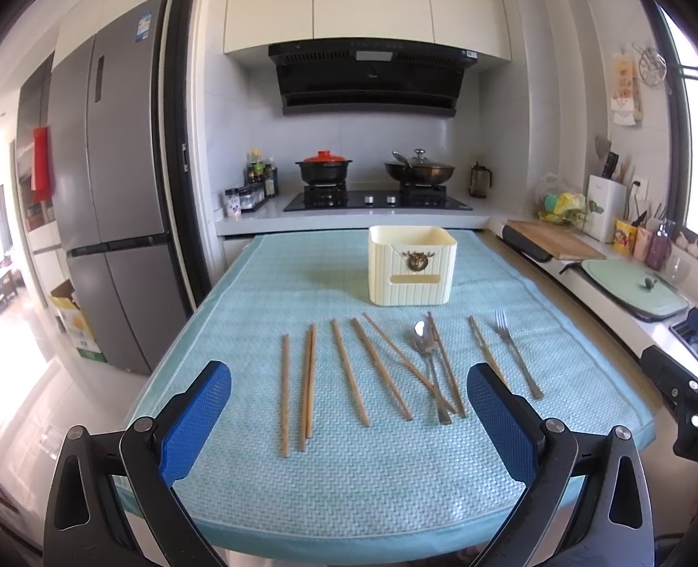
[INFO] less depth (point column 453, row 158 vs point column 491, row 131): Point column 491, row 131
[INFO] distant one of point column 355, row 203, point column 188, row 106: Point column 355, row 203
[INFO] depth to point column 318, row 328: 48 cm
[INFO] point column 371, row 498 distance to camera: 21 cm
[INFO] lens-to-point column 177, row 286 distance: 98 cm
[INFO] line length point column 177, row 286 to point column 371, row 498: 106 cm
